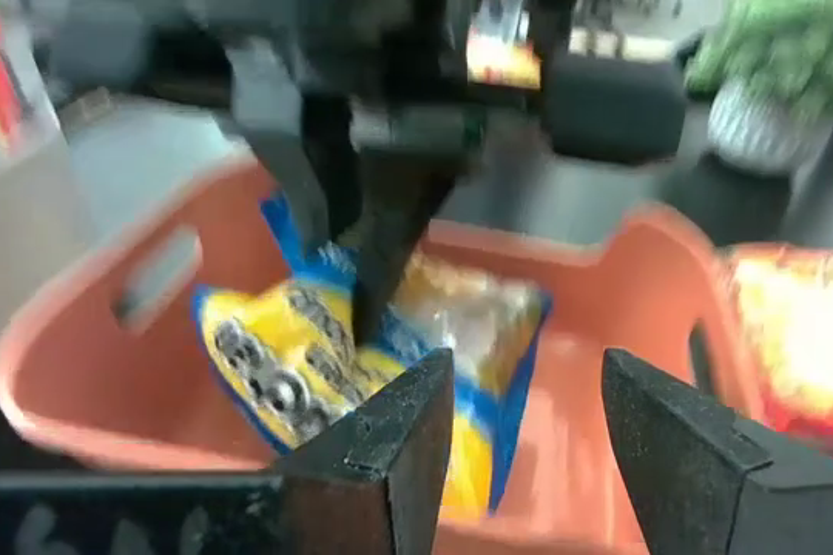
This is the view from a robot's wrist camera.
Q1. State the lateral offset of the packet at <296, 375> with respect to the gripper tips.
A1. About 2.6 inches left, I think.

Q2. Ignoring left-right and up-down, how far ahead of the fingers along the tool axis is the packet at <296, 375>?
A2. 1.4 inches.

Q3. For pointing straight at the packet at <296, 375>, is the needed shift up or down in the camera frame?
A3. Shift down.

